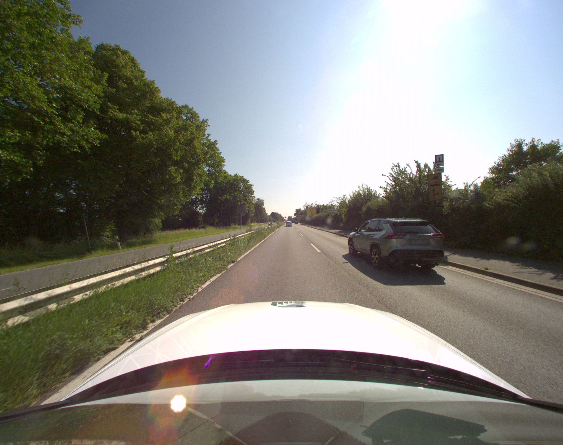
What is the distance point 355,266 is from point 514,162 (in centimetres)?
1720

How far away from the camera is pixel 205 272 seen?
224 inches

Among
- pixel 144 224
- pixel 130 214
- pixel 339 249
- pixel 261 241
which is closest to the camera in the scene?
pixel 339 249

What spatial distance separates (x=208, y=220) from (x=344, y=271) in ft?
236

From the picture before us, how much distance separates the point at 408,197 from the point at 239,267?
43.4ft

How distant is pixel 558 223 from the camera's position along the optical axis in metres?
6.66

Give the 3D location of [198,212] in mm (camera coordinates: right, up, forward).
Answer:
(-26960, 2616, 65228)

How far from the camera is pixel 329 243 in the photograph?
1458 centimetres

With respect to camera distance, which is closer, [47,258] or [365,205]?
[47,258]

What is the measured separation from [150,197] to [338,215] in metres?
26.0

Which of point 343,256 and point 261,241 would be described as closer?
point 343,256

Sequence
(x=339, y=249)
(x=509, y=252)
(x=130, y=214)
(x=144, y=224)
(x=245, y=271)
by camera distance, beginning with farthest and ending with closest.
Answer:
1. (x=144, y=224)
2. (x=130, y=214)
3. (x=339, y=249)
4. (x=509, y=252)
5. (x=245, y=271)

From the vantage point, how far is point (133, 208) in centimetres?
1948

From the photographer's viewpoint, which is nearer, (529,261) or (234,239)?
(529,261)

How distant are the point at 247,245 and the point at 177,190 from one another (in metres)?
19.4

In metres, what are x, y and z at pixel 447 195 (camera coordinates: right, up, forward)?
(9.45, 1.45, 12.26)

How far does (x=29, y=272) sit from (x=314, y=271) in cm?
1161

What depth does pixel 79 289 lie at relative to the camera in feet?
10.2

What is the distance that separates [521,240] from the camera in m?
7.66

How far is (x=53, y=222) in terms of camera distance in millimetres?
22683

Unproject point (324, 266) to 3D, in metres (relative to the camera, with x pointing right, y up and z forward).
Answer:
(1.35, -1.54, 7.22)

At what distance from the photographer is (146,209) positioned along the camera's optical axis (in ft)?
64.2

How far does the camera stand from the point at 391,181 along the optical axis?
15.8 meters
